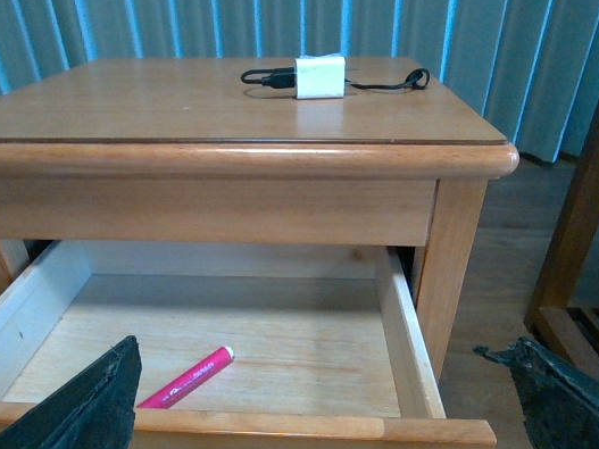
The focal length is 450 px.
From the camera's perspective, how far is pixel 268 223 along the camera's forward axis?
37.0 cm

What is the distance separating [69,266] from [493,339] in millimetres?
770

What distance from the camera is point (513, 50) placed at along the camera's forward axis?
1568 millimetres

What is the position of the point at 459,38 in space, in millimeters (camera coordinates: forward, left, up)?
(1505, -516, 601)

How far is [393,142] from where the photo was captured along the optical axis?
0.340m

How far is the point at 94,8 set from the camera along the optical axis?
54.16 inches

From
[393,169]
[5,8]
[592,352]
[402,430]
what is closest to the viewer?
[402,430]

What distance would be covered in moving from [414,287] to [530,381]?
32.0 centimetres

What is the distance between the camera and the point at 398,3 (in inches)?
56.77

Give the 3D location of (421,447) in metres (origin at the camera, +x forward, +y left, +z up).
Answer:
(0.226, -0.062, -0.113)

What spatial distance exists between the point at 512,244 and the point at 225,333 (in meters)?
1.022

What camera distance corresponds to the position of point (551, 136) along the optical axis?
169.4 centimetres

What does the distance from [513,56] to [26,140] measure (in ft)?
5.323

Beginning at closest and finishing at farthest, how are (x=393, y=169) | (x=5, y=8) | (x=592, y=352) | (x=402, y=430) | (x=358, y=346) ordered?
(x=402, y=430) < (x=393, y=169) < (x=358, y=346) < (x=592, y=352) < (x=5, y=8)

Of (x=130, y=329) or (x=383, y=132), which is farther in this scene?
(x=130, y=329)

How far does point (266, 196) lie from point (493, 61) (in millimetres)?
1469

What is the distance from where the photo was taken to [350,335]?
1.432 ft

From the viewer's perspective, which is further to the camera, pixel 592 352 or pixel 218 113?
pixel 592 352

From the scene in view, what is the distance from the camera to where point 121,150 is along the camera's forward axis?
33.5 cm

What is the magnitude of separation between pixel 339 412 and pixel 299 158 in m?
0.204

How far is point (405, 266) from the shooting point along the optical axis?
411mm

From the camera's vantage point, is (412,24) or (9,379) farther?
(412,24)

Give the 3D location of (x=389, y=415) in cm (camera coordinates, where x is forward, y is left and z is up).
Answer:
(35.6, -7.1, -15.2)
